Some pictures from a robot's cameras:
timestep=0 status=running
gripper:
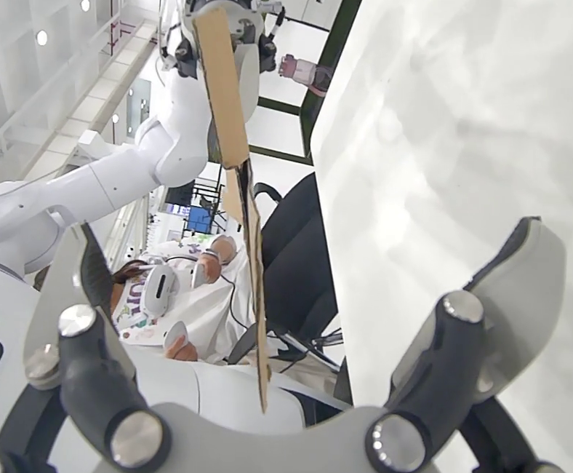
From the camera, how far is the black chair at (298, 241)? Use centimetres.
87 centimetres.

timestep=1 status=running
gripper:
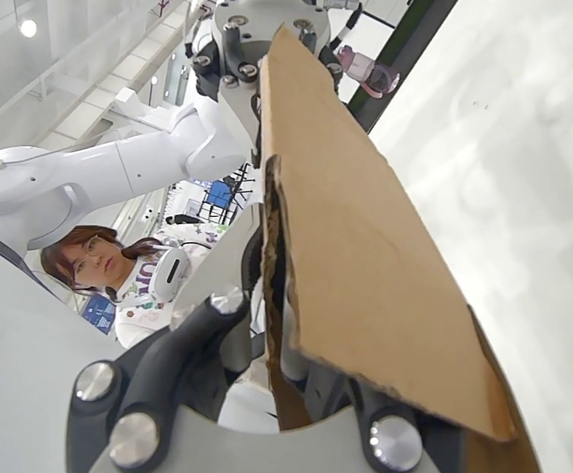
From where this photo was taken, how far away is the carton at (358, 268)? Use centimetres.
8 centimetres.

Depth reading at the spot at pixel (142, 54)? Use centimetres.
556 centimetres.

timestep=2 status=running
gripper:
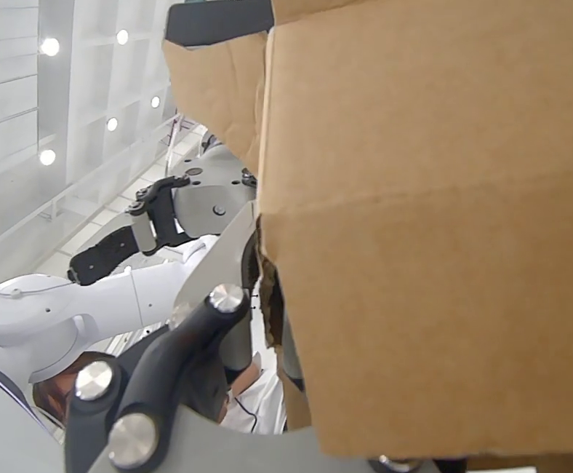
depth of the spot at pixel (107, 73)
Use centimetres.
488 centimetres.

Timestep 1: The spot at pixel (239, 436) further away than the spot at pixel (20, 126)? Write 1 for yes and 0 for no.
0

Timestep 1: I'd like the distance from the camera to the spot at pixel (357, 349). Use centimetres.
7 centimetres.

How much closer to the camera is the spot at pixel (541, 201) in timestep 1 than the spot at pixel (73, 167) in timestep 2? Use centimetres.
494 centimetres.

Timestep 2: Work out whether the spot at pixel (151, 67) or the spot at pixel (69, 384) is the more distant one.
The spot at pixel (151, 67).

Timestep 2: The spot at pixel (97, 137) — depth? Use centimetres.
532 centimetres.

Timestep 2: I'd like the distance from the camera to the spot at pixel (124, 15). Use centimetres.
467 centimetres.

